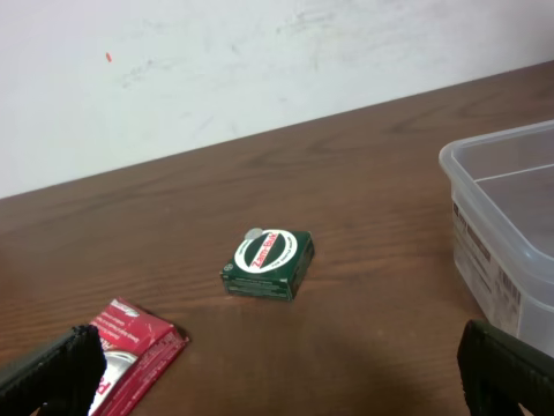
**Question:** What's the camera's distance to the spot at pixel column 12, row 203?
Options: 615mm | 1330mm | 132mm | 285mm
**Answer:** 615mm

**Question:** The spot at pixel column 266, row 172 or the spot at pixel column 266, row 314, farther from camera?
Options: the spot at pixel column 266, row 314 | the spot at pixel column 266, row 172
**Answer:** the spot at pixel column 266, row 172

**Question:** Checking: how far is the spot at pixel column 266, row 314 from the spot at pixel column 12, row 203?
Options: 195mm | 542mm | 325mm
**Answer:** 542mm

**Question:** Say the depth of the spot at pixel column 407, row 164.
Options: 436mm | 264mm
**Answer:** 436mm

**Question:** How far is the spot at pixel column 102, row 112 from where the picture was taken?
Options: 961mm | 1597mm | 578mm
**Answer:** 578mm

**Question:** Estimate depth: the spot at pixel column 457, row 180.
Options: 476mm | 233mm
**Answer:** 233mm

